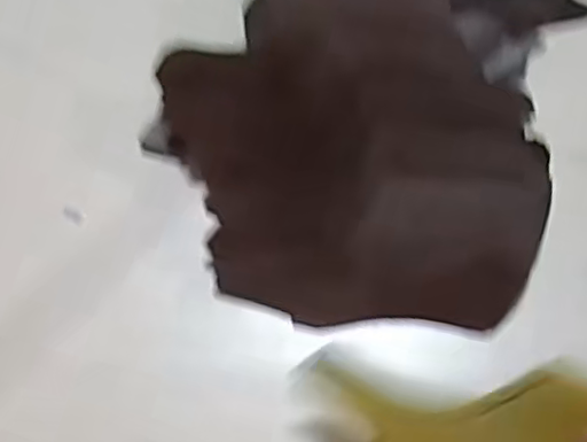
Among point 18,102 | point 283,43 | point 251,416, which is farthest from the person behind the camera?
point 18,102

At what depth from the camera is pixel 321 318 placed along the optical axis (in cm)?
34.7

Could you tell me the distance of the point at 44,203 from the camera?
378mm

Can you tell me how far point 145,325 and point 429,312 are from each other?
135mm

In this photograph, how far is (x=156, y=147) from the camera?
1.289 feet

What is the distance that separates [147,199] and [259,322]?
8.8cm

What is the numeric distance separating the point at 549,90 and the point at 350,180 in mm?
133

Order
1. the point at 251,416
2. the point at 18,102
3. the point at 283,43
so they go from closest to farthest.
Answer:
1. the point at 251,416
2. the point at 283,43
3. the point at 18,102

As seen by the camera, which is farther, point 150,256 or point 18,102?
point 18,102

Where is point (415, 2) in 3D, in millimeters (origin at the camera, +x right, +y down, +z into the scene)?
(63, -112, 369)

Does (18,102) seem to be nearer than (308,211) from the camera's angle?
No

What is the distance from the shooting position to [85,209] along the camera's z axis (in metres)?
0.378

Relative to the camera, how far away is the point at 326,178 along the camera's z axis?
0.359m

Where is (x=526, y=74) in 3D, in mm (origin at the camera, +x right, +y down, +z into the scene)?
(131, -82, 400)

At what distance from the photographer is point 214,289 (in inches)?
14.01

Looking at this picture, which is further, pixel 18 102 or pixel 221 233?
pixel 18 102

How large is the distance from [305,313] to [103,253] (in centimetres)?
10.4

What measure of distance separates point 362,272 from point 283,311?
0.138 feet

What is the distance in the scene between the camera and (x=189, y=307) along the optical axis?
0.353 metres

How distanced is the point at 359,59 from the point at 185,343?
0.163m

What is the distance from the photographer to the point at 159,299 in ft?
1.165

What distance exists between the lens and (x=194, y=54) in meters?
0.381

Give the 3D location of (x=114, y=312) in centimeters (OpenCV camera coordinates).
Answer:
(-8.5, 4.3, 35.5)
